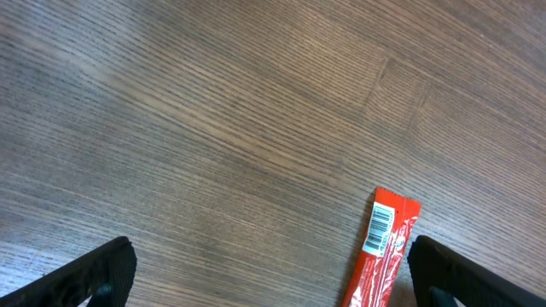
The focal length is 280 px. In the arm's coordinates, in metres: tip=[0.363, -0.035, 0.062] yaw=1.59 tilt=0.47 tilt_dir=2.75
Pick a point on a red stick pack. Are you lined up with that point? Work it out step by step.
Red stick pack: at (380, 255)
Going straight down, the gripper lands at: (248, 206)
Offset right in the picture ~ 0.086 m
Offset up in the picture ~ -0.034 m
Picture right, in the arm's axes = (cos(yaw), sin(yaw)) = (cos(1.59), sin(1.59)) = (-0.019, 1.000)
Picture up, in the arm's axes = (-sin(yaw), cos(yaw)) = (-1.000, -0.019)
Move = offset right * picture right + offset up * picture up = 0.086 * (-0.019, 1.000) + (-0.034) * (-1.000, -0.019) = (0.032, 0.087) m
New position = tip + move = (0.363, -0.035) + (0.032, 0.087) = (0.395, 0.052) m
Length of the move = sqrt(0.032**2 + 0.087**2) = 0.093 m
Lined up (within 0.02 m)? 0.093 >= 0.02, so no
